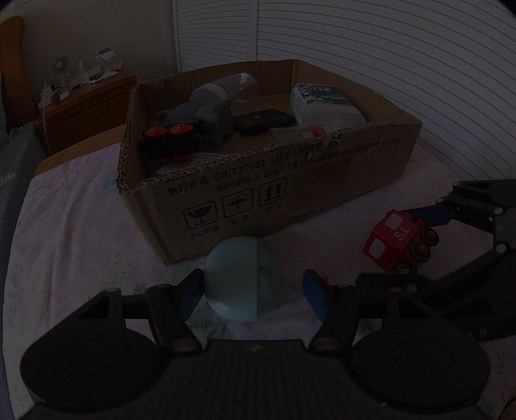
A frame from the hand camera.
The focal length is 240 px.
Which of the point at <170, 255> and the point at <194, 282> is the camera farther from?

the point at <170, 255>

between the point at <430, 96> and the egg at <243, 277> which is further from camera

the point at <430, 96>

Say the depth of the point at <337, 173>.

approx. 168 millimeters

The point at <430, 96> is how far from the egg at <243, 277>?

approx. 471 millimeters

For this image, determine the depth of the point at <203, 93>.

approx. 243 millimeters

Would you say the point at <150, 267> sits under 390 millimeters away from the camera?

yes

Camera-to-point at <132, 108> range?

approx. 197 millimeters

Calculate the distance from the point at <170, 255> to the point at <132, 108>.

approx. 152 millimeters

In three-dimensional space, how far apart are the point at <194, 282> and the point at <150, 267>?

approx. 61 millimeters

